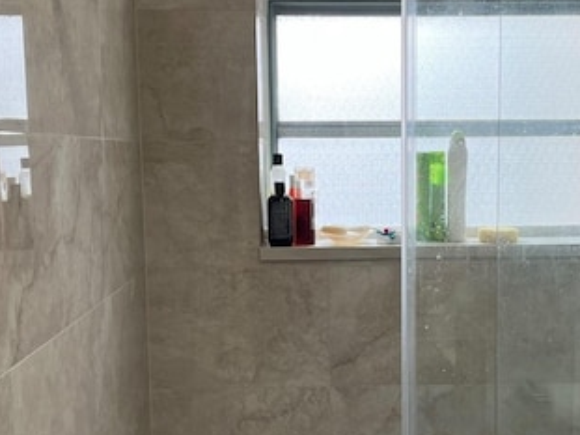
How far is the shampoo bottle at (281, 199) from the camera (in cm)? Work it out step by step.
Opposite edges: (279, 152), (279, 246)
Actual span ≈ 22.6 cm
Span in pixels = 246 − 152 = 94 px
Focal length ≈ 890 px
Distance = focal length × actual span / span in pixels = 890 × 22.6 / 94 = 214.0 cm
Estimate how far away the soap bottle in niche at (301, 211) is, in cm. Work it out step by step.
Opposite edges: (303, 168), (303, 245)
Actual span ≈ 18.9 cm
Span in pixels = 245 − 168 = 77 px
Distance = focal length × actual span / span in pixels = 890 × 18.9 / 77 = 218.5 cm
